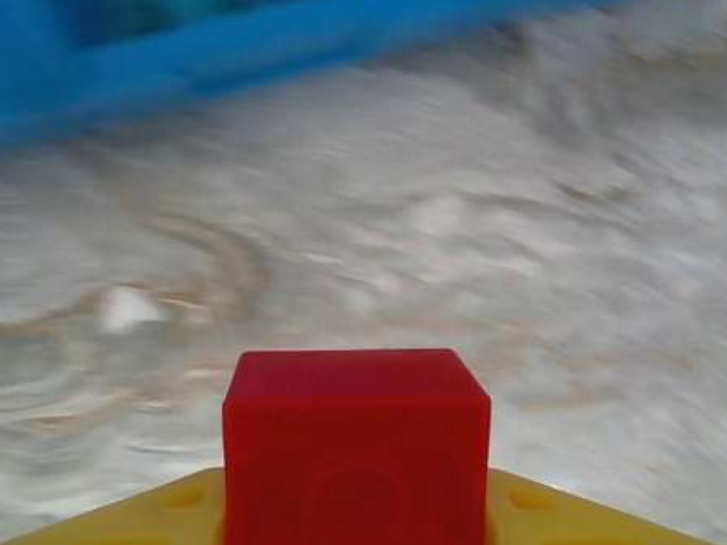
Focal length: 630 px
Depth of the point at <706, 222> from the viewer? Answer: 288 mm.
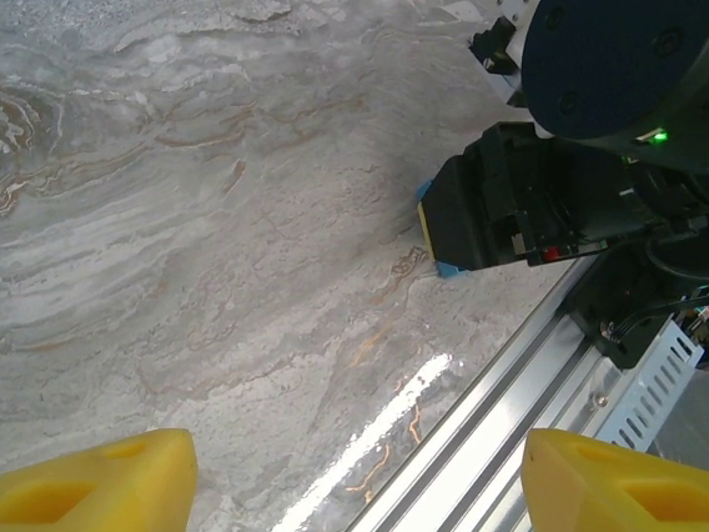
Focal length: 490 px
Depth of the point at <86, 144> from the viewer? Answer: 273 mm.
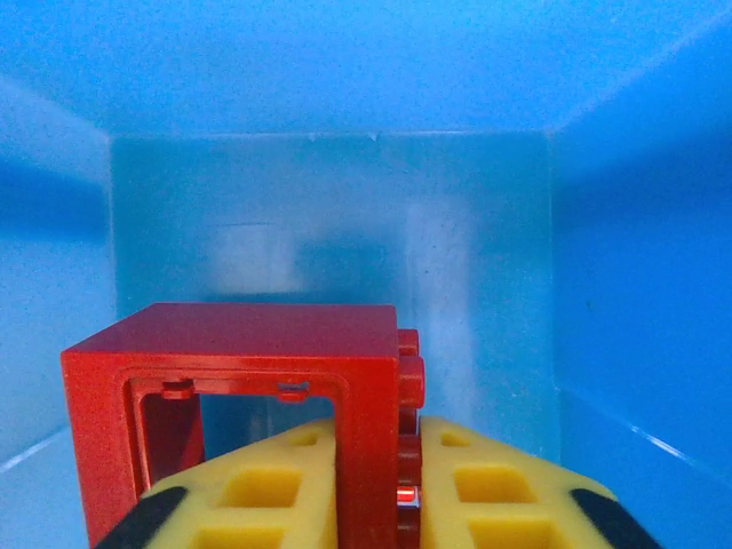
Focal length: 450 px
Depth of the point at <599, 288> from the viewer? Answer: 112 mm.
